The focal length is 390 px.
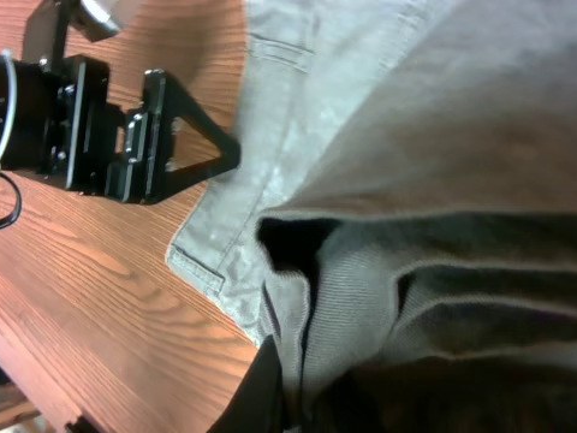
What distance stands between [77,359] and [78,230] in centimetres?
14.8

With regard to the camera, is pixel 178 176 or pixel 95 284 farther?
pixel 95 284

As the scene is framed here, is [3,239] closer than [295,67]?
No

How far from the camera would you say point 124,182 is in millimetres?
189

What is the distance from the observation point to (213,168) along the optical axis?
23.5 centimetres

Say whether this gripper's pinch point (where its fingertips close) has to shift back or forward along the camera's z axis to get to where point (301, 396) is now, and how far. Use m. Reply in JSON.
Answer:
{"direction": "back", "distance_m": 0.025}

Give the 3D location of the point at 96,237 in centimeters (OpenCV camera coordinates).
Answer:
(-19.2, 2.1, 39.5)

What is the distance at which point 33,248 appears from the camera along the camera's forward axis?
0.476 metres

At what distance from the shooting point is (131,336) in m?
0.376

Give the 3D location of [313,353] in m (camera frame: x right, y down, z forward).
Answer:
(0.005, 0.028, 0.079)

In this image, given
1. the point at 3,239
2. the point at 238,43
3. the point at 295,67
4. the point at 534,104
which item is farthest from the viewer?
the point at 3,239

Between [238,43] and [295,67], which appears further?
[238,43]

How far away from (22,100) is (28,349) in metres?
0.453

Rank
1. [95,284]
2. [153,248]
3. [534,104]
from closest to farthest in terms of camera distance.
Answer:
[534,104] < [153,248] < [95,284]

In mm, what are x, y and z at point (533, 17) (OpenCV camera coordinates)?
(106, -86, 164)

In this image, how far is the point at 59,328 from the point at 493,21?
508mm

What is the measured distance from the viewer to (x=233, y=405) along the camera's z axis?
0.061 m

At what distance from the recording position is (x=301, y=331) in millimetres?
85

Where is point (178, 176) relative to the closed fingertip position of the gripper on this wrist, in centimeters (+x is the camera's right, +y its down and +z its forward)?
(-6.0, -5.6, 11.3)

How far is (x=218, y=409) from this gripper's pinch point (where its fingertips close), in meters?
0.262

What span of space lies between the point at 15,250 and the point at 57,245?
0.358 ft

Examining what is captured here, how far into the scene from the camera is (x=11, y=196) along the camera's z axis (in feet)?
1.631

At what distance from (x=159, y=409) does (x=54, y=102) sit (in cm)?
29.2

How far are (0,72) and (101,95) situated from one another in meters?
0.042

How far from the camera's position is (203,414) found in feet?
1.082

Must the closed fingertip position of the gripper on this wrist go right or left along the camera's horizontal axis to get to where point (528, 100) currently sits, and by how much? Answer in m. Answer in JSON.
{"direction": "right", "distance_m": 0.103}

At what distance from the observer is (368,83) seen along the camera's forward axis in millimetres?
212
